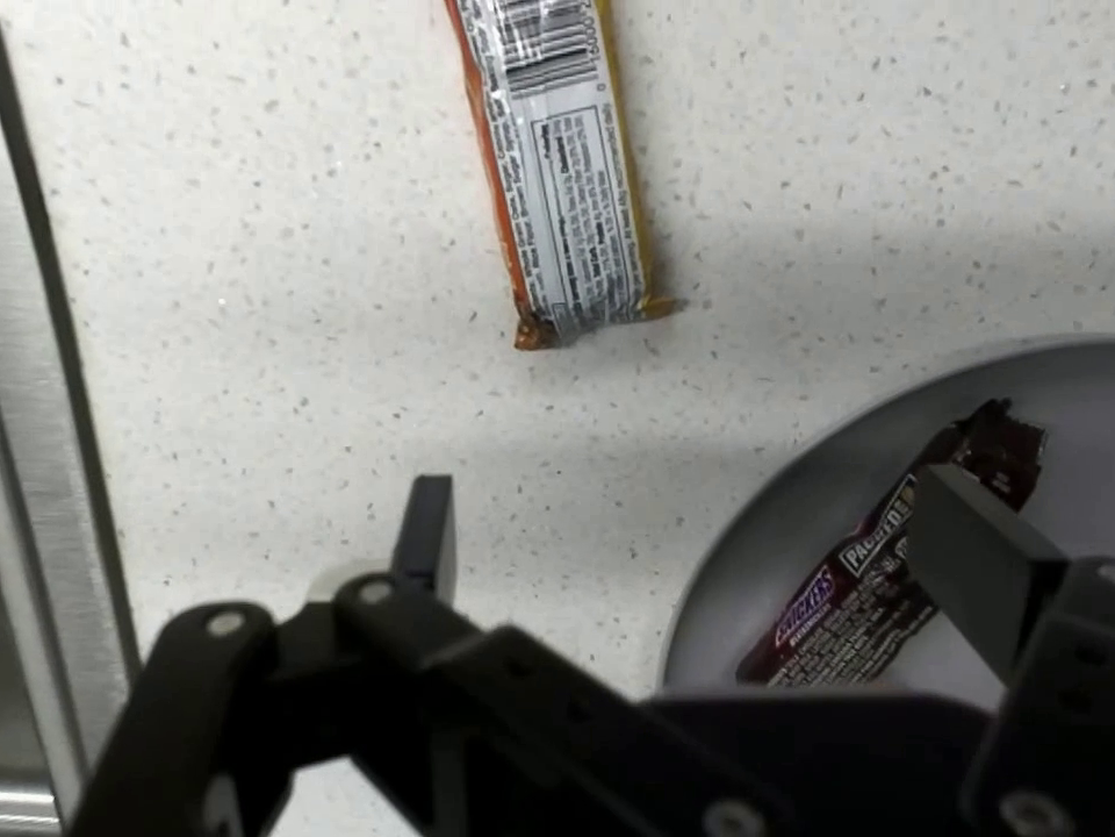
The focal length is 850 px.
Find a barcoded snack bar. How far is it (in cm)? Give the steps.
Location: (539, 50)
Opposite edges: (488, 175), (626, 147)
Span in the image = √((626 - 488)² + (175 - 147)²) = 141 px
Real span ≈ 3.8 cm
Depth = focal length · real span / span in the image = 850 · 3.8 / 141 = 22.9 cm
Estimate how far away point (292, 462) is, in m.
0.292
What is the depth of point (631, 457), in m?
0.286
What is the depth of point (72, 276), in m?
0.271
